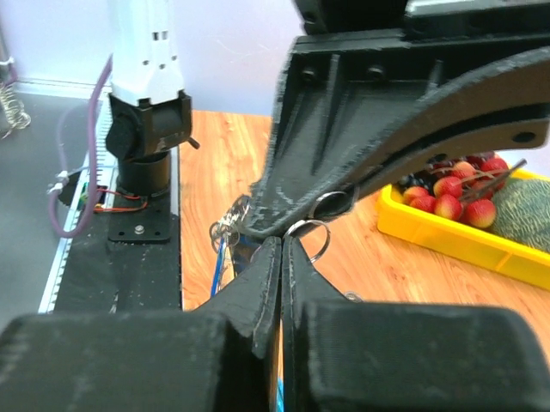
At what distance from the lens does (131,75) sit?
0.365 meters

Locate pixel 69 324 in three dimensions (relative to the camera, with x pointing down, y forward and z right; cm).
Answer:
(1.1, 3.4, -1.9)

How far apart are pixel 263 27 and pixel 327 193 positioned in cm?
63.3

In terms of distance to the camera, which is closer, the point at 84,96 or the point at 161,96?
the point at 161,96

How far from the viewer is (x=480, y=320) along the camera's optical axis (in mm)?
33

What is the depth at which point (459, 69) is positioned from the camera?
0.126 meters

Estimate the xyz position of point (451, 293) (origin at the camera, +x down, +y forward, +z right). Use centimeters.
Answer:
(11.5, 47.3, 23.0)

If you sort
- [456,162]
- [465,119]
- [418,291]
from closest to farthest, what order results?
[465,119]
[418,291]
[456,162]

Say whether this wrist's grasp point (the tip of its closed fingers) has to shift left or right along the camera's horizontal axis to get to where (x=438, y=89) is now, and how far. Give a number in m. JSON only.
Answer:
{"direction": "right", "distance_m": 0.058}

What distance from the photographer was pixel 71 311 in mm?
354

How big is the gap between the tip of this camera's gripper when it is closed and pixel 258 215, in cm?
1.4

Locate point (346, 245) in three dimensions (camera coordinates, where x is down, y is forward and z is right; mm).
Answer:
(55, 505, 99)

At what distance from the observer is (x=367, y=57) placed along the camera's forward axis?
14.0 cm

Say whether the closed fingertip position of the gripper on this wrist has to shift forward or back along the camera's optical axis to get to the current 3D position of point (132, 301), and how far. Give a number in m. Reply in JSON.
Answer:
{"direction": "forward", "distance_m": 0.225}

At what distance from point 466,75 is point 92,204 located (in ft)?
1.444

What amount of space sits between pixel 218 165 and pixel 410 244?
316mm

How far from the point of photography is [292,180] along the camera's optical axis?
15.0cm

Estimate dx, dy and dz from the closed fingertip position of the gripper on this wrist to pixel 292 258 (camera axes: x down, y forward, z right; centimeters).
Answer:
(0.0, -3.0, 0.9)

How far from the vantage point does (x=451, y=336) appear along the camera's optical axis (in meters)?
0.032

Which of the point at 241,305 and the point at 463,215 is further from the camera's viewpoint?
the point at 463,215

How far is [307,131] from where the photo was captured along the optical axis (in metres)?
0.155

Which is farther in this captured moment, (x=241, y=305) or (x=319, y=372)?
(x=241, y=305)

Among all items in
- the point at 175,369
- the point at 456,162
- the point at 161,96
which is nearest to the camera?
the point at 175,369

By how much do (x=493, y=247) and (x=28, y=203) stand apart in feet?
1.958

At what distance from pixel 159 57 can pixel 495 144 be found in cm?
32.8

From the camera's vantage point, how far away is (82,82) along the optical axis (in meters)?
0.686

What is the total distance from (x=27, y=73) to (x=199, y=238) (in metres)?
0.487
